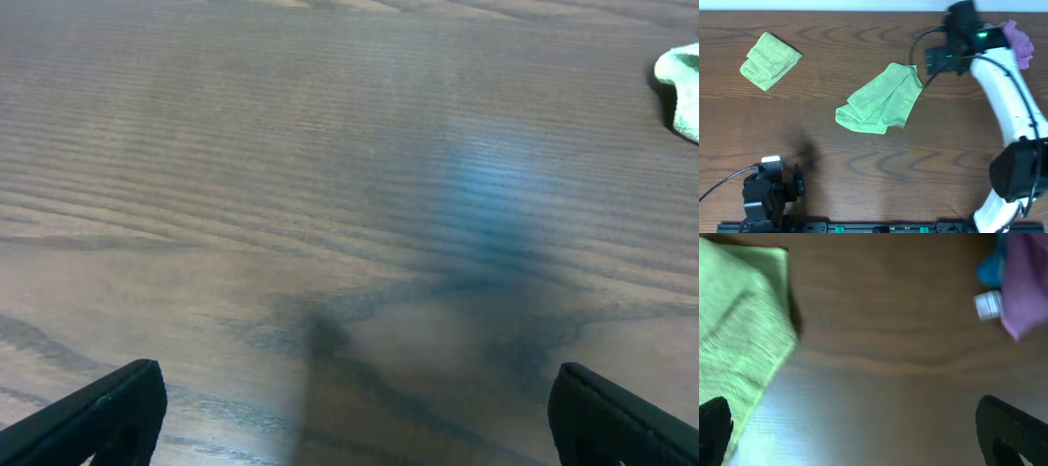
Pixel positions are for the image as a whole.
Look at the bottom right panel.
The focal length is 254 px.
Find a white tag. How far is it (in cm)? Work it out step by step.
Position in the image: (989, 304)
Endpoints: (986, 292), (991, 318)
Apparent span = √((991 - 986)² + (318 - 292)²) = 26 px
True span ≈ 2.9 cm
Depth = focal length · true span / apparent span = 254 · 2.9 / 26 = 28.3 cm
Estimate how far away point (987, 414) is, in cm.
8.6
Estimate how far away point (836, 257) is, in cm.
25.8
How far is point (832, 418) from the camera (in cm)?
26.9
